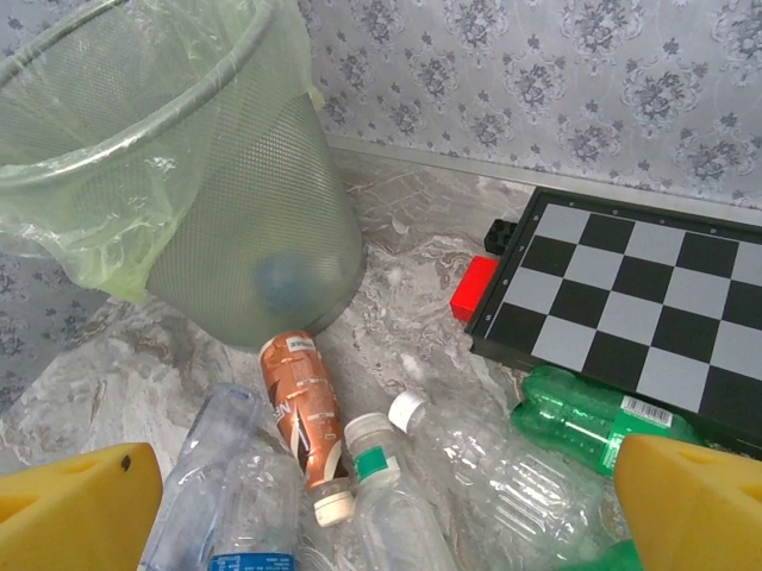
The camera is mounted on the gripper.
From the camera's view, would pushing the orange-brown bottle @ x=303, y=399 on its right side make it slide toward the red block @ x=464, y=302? no
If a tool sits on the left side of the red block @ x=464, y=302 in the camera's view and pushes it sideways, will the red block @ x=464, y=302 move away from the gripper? yes
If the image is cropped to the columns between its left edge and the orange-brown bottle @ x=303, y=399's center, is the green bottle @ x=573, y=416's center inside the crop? no
